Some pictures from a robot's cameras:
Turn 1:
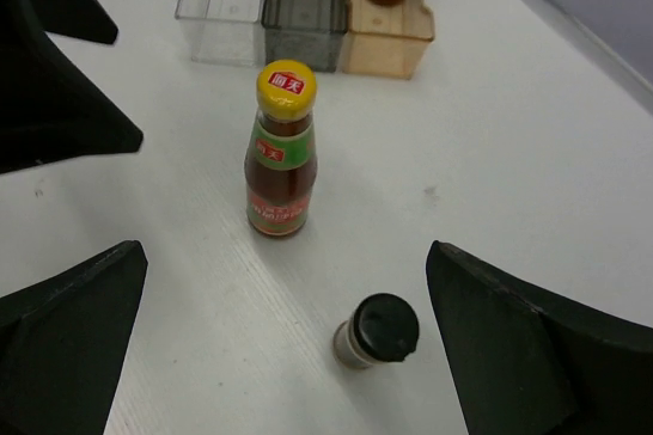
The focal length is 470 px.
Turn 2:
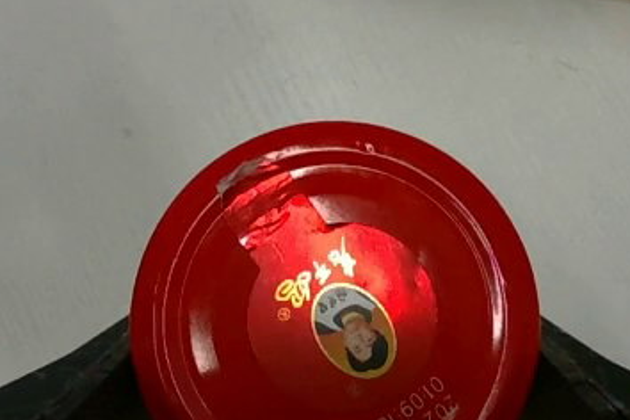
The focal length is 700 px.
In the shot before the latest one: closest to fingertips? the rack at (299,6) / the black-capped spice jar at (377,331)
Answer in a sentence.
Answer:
Of the rack at (299,6) and the black-capped spice jar at (377,331), the one the claw is nearest to is the black-capped spice jar.
